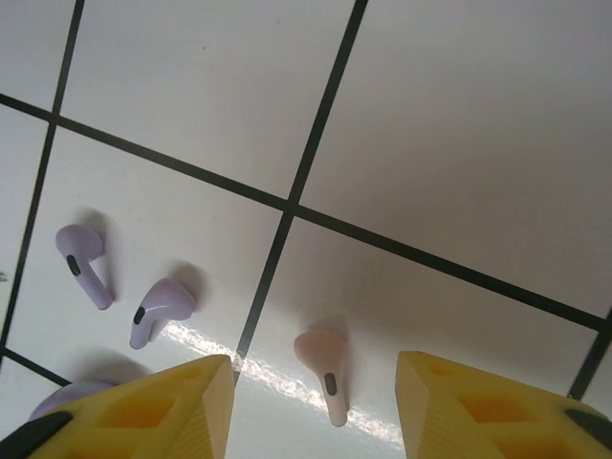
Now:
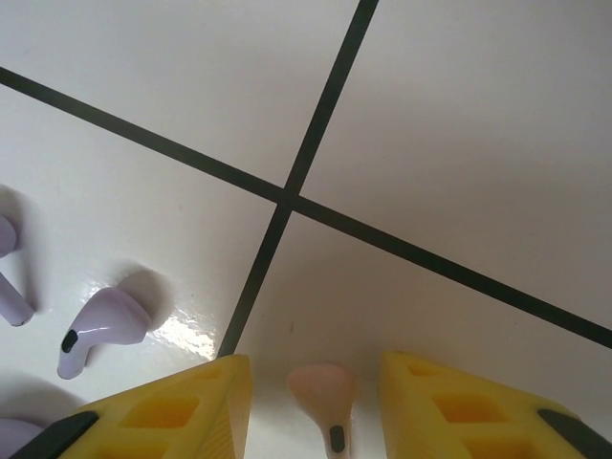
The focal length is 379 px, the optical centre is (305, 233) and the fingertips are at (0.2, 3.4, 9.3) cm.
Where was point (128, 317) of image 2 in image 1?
[179, 299]
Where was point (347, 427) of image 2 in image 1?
[338, 375]
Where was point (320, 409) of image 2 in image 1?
[317, 362]
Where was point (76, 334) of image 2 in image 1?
[143, 309]
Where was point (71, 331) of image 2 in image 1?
[140, 307]
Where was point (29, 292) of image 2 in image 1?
[110, 285]
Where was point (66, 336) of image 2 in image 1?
[137, 311]
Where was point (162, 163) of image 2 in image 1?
[199, 186]
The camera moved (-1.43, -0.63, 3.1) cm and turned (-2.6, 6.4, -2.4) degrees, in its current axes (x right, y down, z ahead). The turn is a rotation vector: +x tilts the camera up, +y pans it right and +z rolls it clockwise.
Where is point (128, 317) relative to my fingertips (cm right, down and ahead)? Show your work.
In image 1: (179, 299)
Lens distortion: small
With the camera's turn undone = (179, 299) rotated by (2.6, -6.4, 2.4) degrees = (129, 278)
Shift in y = 278 - 317 = -39 px
Pixels from centre = 278 - 233 = 45 px
Depth = (focal length × move down - pixels from centre × move ahead) / shift = (379 × (-0.63) - 45 × 3.1) / (-39) = (-238.77 - 139.5) / (-39) = -378.27 / (-39) = 9.7 cm
Right of the camera = (x - centre x) × depth / focal length = (128 - 305) × 9.7 / 379 = -4.5 cm
Down from the camera = (y - centre y) × depth / focal length = (317 - 233) × 9.7 / 379 = 2.1 cm
From the fingertips = (right, down, depth) - fingertips = (-4.5, 2.1, 9.7) - (0.2, 3.4, 9.3) = (-4.7, -1.3, 0.4) cm
If I closed now, would that point be between the fingertips? maybe
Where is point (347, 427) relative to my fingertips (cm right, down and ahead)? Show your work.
In image 1: (338, 375)
Lens distortion: small
With the camera's turn undone = (338, 375) rotated by (2.6, -6.4, 2.4) degrees = (290, 356)
Shift in y = 356 - 427 = -71 px
Pixels from centre = 356 - 233 = 123 px
Depth = (focal length × move down - pixels from centre × move ahead) / shift = (379 × (-0.63) - 123 × 3.1) / (-71) = (-238.77 - 381.3) / (-71) = -620.07 / (-71) = 8.7 cm
Right of the camera = (x - centre x) × depth / focal length = (347 - 305) × 8.7 / 379 = 1.0 cm
Down from the camera = (y - centre y) × depth / focal length = (427 - 233) × 8.7 / 379 = 4.5 cm
From the fingertips = (right, down, depth) - fingertips = (1.0, 4.5, 8.7) - (0.2, 3.4, 9.3) = (0.8, 1.1, -0.6) cm
If I closed now, would that point be between the fingertips? yes
